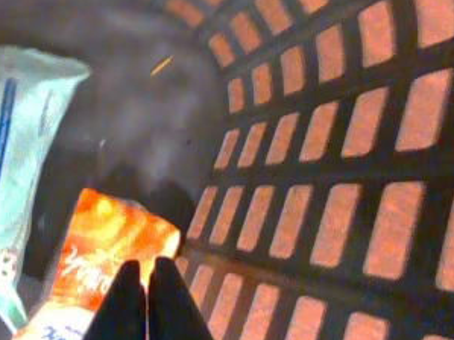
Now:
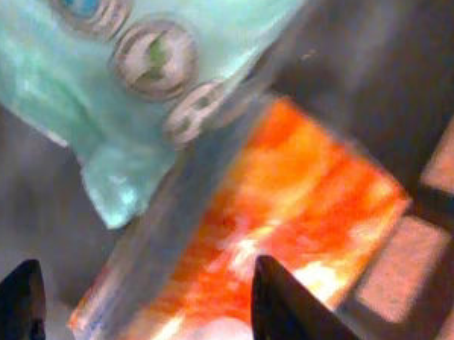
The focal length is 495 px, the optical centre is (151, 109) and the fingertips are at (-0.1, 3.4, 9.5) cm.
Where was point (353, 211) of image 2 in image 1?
[145, 240]
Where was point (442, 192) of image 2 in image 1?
[201, 241]
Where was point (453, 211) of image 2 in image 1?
[209, 252]
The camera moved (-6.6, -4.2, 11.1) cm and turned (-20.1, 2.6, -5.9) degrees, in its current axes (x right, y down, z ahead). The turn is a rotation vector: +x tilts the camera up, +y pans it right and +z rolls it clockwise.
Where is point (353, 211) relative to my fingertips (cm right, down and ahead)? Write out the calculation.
Same point in image 1: (145, 240)
Lens distortion: small
With the camera's turn undone = (145, 240) rotated by (20.1, -2.6, 5.9) degrees = (119, 61)
Shift in x = 119 - 353 = -234 px
Pixels from centre = 119 - 151 = -32 px
Depth = (focal length * move right - pixels from centre * move ahead) / shift = (495 * (-6.6) - (-32) * 11.1) / (-234) = (-3267 - (-355.2)) / (-234) = -2911.8 / (-234) = 12.4 cm
Right of the camera = (x - centre x) * depth / focal length = (353 - 151) * 12.4 / 495 = 5.1 cm
Down from the camera = (y - centre y) * depth / focal length = (211 - 109) * 12.4 / 495 = 2.6 cm
From the fingertips = (right, down, depth) - fingertips = (5.1, 2.6, 12.4) - (-0.1, 3.4, 9.5) = (5.2, -0.8, 2.9) cm
Would closing now pinch that exact spot? no
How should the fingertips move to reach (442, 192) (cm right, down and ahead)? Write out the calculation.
Same point in image 1: (201, 241)
Lens distortion: small
With the camera's turn undone = (201, 241) rotated by (20.1, -2.6, 5.9) degrees = (172, 67)
Shift in x = 172 - 442 = -270 px
Pixels from centre = 172 - 151 = 21 px
Depth = (focal length * move right - pixels from centre * move ahead) / shift = (495 * (-6.6) - 21 * 11.1) / (-270) = (-3267 - 233.1) / (-270) = -3500.1 / (-270) = 13.0 cm
Right of the camera = (x - centre x) * depth / focal length = (442 - 151) * 13.0 / 495 = 7.6 cm
Down from the camera = (y - centre y) * depth / focal length = (192 - 109) * 13.0 / 495 = 2.2 cm
From the fingertips = (right, down, depth) - fingertips = (7.6, 2.2, 13.0) - (-0.1, 3.4, 9.5) = (7.7, -1.2, 3.5) cm
Would closing now pinch that exact spot? no
